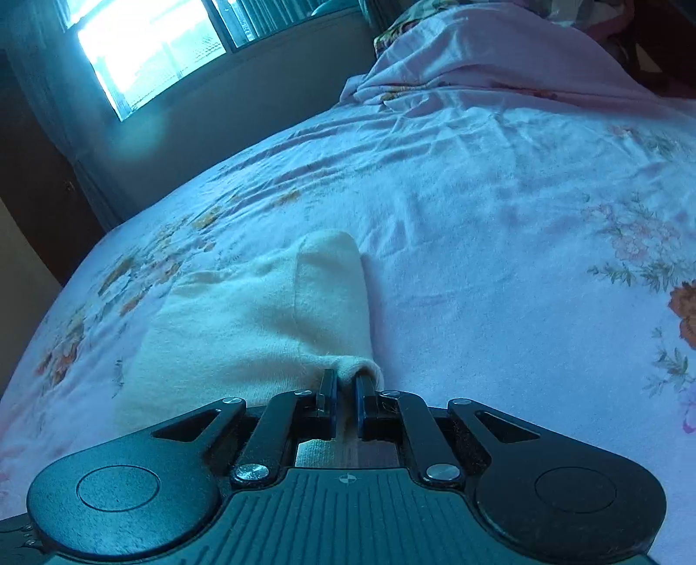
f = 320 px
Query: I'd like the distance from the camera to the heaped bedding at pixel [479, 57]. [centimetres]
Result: 41.1 cm from the camera.
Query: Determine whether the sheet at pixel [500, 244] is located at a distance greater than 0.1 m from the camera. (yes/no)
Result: yes
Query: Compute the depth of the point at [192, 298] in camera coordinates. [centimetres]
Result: Approximately 24.1 cm.
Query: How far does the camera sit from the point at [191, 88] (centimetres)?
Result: The point at [191, 88] sits about 134.0 cm away.
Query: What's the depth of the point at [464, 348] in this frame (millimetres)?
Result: 167 mm from the camera.
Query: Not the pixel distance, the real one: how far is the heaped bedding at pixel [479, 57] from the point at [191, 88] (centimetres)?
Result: The distance is about 160.0 cm.
